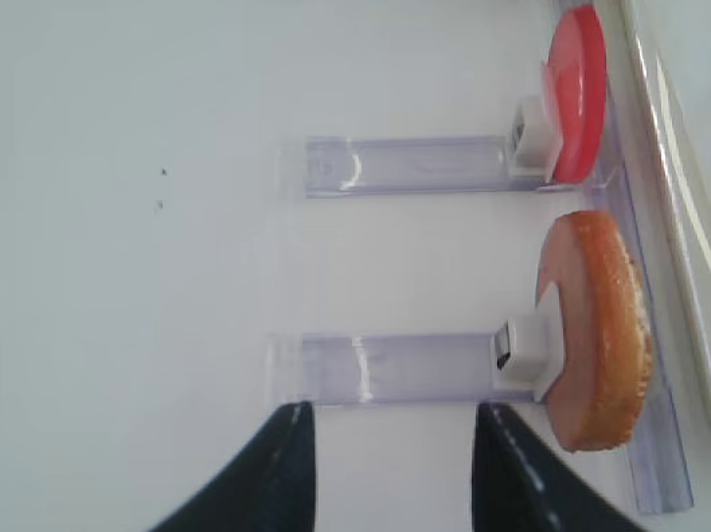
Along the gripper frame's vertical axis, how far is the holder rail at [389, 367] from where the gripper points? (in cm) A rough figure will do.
down by 8 centimeters

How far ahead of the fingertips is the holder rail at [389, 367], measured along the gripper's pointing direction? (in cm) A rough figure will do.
~17 centimeters

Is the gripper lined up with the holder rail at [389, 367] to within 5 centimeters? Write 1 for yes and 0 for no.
0

